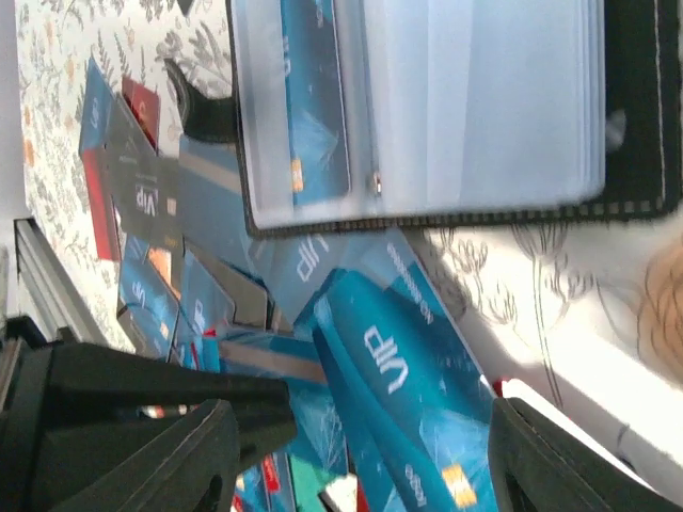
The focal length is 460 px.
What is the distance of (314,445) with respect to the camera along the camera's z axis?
0.609 ft

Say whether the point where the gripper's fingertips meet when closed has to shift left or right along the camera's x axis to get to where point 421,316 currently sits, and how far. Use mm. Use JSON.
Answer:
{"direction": "right", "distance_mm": 19}

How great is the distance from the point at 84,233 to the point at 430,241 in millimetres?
359

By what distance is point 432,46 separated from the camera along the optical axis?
0.117 meters

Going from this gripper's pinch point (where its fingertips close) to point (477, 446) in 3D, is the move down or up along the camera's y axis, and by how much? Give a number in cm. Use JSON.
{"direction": "down", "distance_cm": 1.8}

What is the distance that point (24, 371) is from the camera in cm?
15.2

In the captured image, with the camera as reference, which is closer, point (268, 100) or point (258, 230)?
point (268, 100)

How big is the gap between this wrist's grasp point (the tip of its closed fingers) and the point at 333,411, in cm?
8.3

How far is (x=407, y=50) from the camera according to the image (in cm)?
12.3

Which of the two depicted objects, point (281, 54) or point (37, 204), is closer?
point (281, 54)

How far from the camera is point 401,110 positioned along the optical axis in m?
0.127

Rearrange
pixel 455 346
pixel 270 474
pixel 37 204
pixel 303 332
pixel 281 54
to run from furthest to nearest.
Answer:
pixel 37 204 → pixel 270 474 → pixel 303 332 → pixel 281 54 → pixel 455 346

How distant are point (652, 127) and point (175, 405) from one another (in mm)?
162

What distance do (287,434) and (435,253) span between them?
0.087 meters

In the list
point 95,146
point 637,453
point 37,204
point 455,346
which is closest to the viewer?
point 637,453

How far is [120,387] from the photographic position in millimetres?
154

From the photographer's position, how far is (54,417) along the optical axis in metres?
0.146

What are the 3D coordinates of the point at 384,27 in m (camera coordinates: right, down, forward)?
(0.012, -0.064, 0.128)

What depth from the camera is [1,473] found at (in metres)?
0.126

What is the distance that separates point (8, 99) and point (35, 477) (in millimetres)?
542

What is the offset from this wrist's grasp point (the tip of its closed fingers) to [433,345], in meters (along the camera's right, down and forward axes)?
(0.022, -0.008, 0.041)

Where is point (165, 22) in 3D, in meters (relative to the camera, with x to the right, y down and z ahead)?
(-0.092, -0.122, 0.243)

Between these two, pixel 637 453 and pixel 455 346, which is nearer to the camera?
pixel 637 453

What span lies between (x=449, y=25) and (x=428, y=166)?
0.035 meters

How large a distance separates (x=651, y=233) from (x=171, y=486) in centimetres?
10.4

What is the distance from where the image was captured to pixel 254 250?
0.678 ft

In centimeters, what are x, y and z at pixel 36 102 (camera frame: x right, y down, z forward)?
(-29.4, -14.8, 45.2)
